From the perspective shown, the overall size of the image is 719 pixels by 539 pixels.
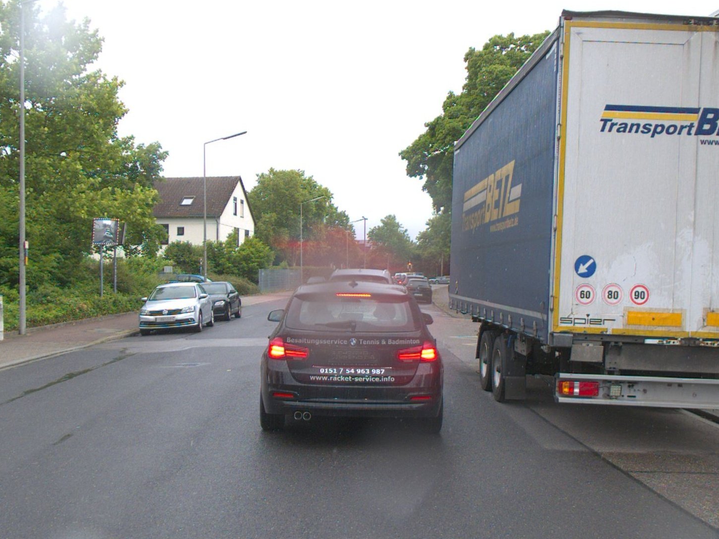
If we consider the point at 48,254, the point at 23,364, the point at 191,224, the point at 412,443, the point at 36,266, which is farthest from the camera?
the point at 191,224

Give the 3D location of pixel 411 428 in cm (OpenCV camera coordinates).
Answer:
(46, 133, 705)

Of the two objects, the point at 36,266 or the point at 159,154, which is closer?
the point at 36,266

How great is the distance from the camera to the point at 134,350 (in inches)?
672

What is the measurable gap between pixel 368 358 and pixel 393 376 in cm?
26

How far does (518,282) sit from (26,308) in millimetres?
15888

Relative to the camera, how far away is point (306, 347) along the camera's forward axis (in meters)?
7.02

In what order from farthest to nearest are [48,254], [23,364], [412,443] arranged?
[48,254] > [23,364] > [412,443]

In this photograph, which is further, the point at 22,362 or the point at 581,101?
the point at 22,362

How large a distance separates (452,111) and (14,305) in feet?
75.2

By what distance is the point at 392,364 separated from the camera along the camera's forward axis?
705 centimetres

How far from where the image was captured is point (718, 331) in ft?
24.0

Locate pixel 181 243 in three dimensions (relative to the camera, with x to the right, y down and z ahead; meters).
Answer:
(-13.76, -1.94, 61.73)

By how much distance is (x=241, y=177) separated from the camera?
75.1 m

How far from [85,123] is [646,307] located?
26.5 m

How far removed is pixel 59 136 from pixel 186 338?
16153mm

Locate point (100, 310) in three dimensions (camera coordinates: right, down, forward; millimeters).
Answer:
(-9025, 1338, 27665)

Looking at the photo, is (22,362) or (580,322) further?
(22,362)

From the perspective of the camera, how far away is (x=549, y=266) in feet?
24.2

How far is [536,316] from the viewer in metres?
7.54

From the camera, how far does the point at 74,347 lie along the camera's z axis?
18.6 m

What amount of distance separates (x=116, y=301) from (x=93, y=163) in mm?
5795

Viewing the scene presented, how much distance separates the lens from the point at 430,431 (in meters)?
7.06
